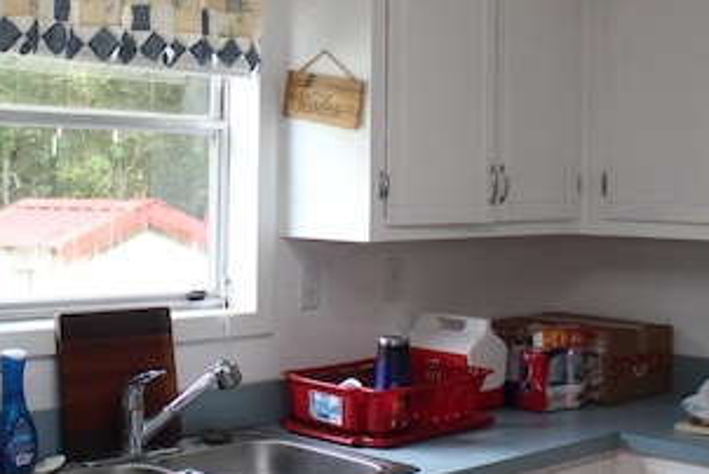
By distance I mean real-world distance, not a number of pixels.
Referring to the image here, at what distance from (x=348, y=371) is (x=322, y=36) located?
87cm

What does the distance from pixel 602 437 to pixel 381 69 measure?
1048 millimetres

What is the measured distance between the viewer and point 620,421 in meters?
3.25

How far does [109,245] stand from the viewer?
2803mm

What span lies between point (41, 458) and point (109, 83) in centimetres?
88

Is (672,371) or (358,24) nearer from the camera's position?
(358,24)

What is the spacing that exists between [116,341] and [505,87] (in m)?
1.27

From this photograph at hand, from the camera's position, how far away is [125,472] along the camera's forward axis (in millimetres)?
2497

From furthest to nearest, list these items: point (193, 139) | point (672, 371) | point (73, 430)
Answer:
point (672, 371) → point (193, 139) → point (73, 430)

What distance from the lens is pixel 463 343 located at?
10.5 feet

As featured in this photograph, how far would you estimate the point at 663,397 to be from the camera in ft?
11.8

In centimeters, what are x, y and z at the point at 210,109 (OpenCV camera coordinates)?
(-37, -33, 302)

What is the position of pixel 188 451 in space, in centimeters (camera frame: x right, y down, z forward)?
(-37, 47, 265)

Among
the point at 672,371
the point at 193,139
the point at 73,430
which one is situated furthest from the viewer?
the point at 672,371

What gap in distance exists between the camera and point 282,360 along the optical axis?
305 centimetres

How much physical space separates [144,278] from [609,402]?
1.37 meters

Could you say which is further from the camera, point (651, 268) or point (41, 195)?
point (651, 268)

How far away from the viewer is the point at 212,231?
3018mm

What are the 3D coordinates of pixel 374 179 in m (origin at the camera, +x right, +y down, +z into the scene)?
(0.05, -0.14, 2.88)

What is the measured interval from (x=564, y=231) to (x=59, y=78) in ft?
5.02

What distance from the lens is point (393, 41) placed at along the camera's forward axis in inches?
115

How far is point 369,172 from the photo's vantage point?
2.87 meters

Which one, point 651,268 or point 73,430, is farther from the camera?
point 651,268
